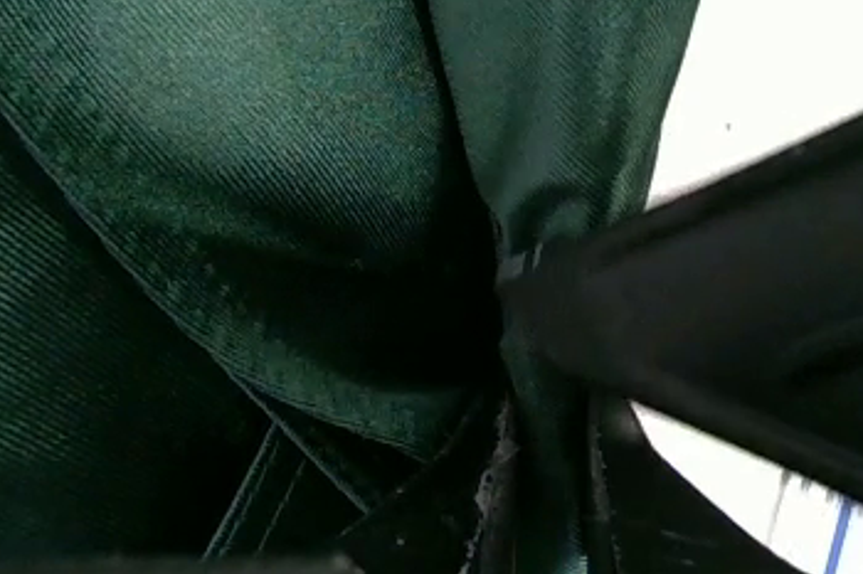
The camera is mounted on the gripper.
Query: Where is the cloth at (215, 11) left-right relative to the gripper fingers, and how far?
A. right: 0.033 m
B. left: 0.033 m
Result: B.
